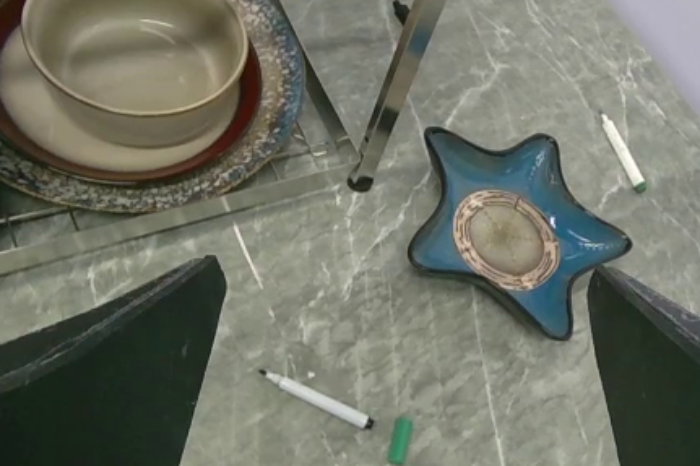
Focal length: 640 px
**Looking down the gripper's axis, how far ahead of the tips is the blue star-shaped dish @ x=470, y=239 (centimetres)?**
Around 25.6 cm

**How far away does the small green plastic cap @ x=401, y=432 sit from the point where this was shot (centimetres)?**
Around 45.6 cm

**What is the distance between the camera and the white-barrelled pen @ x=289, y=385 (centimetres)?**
Around 44.8 cm

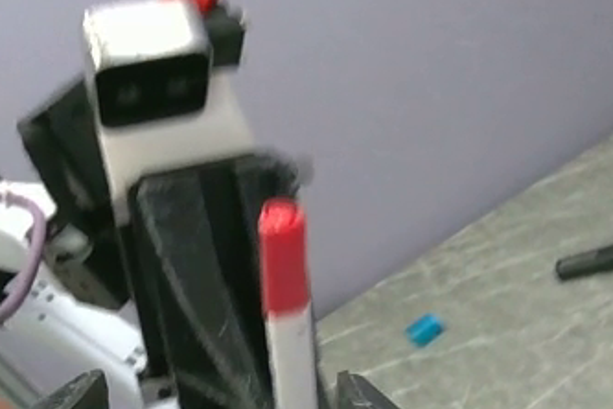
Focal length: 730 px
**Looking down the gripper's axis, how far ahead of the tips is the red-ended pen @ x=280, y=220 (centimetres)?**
Around 5.4 cm

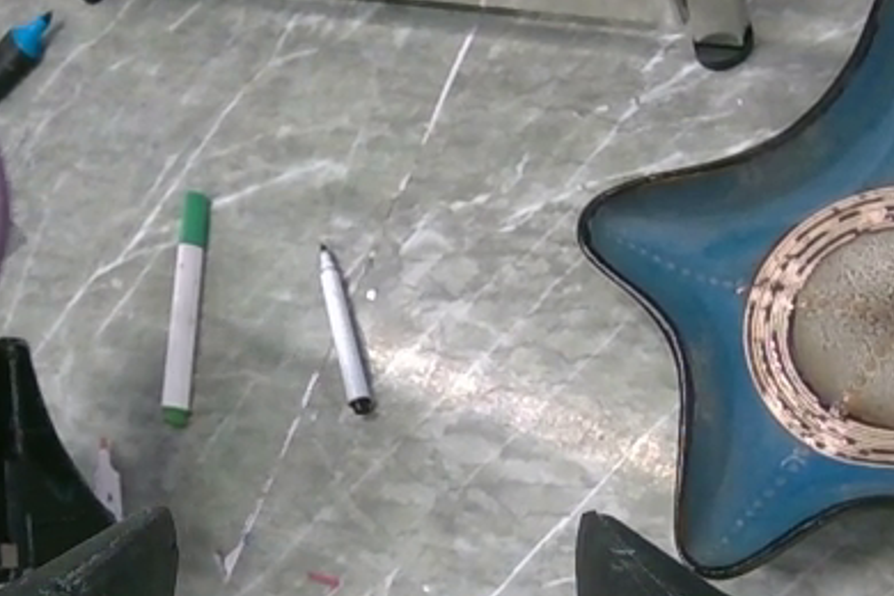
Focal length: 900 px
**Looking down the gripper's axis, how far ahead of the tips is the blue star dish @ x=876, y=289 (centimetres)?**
Around 16.0 cm

